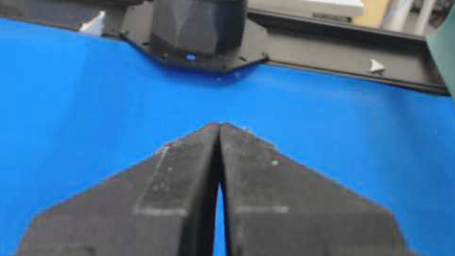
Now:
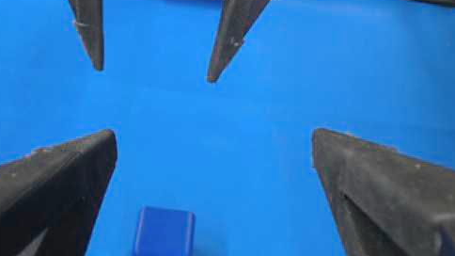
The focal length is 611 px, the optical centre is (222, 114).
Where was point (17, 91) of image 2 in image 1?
[23, 159]
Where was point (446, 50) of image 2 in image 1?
[432, 135]
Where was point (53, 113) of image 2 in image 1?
[56, 180]
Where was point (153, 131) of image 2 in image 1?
hidden
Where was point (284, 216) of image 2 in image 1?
out of view
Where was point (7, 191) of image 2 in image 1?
on the gripper
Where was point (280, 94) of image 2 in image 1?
hidden
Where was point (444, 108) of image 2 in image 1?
[431, 190]
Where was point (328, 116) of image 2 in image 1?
hidden
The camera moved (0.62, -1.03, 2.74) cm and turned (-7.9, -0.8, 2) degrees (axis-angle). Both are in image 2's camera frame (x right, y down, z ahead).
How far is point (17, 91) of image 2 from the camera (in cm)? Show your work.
Same point in image 1: (23, 159)
Lens distortion: small
With the camera's turn undone = (23, 159) rotated by (7.9, 0.8, -2) degrees = (33, 81)
Disparity in x = 33 − 17 = 16 px
Pixels from centre = 33 − 222 = -189 px
Depth = (focal length × move right − pixels from centre × move ahead) ÷ disparity = (611 × 0.62 − (-189) × 2.74) ÷ 16 = (378.82 − (-517.86)) ÷ 16 = 896.68 ÷ 16 = 56.0 cm
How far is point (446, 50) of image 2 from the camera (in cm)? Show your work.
Same point in image 1: (432, 135)
Lens distortion: small
With the camera's turn undone = (432, 135) rotated by (7.9, 0.8, -2) degrees = (442, 43)
Disparity in y = 43 − 50 = -7 px, too small to triangulate
Depth ≈ 71.7 cm
